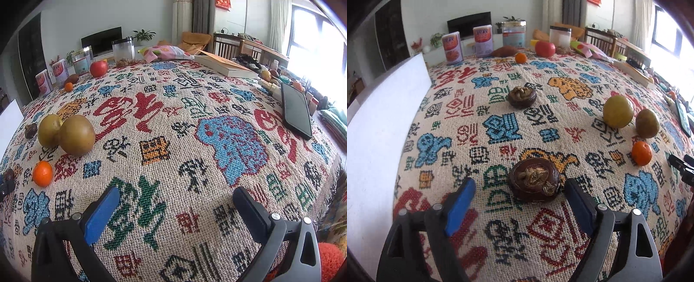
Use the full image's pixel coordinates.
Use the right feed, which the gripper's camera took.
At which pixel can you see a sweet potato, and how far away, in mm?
(504,51), 350 mm

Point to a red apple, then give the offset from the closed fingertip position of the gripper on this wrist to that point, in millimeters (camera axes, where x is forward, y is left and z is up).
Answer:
(545, 48), offset (206, -83, 333)

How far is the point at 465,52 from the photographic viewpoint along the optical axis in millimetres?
2003

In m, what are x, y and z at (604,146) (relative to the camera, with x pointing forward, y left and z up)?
(0.142, -0.107, -0.003)

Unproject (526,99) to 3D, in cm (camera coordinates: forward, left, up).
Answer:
(17.2, -1.0, 5.9)

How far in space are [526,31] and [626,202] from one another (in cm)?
52.6

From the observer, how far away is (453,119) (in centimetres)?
17.9

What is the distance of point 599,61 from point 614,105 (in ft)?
1.460

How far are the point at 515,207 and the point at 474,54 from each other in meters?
0.548

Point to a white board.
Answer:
(379, 130)

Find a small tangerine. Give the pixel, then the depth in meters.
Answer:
[521, 58], 0.301 meters

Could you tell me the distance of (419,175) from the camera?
12.3 centimetres

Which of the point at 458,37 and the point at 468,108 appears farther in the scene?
the point at 458,37

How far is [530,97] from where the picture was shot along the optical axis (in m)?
0.173

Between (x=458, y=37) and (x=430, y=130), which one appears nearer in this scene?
(x=430, y=130)

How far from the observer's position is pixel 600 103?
203mm

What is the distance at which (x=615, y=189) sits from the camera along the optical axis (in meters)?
0.108

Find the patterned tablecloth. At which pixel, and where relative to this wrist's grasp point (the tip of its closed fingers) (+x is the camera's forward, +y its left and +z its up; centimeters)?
[498, 108], offset (5.8, 2.8, 8.5)

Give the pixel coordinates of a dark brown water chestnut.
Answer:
(534,183)

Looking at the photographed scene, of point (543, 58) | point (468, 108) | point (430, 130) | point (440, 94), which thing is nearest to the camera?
point (430, 130)

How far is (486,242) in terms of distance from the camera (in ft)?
0.281

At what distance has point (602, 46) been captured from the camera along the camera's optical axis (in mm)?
1333

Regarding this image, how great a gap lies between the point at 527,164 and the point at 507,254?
0.262 feet
